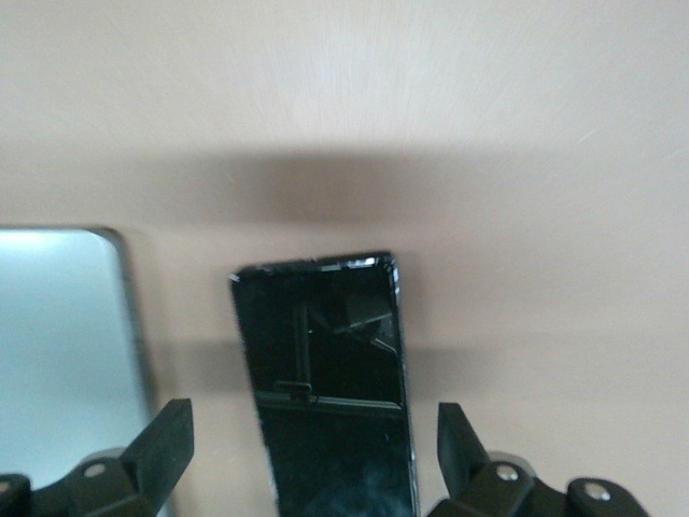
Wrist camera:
> What distance is the phone at (328, 388) from the camera at?
7.0 inches
> What is the distance between the camera and the surface at (348, 269)?
6.4 inches
> What's the camera's distance to the surface at (564, 365)?
7.2 inches
> What's the distance to the laptop at (65, 323) from the camera position?
7.2 inches
> Any idea how far the laptop at (65, 323) is from the phone at (328, 388)?
4.7 inches
> What depth does the camera see the surface at (279, 275) at?
6.5 inches
> 10 inches — is the surface at (446, 297) closer than that to the camera?
yes
> Quick one: depth of the surface at (136, 89)?
6.3 inches
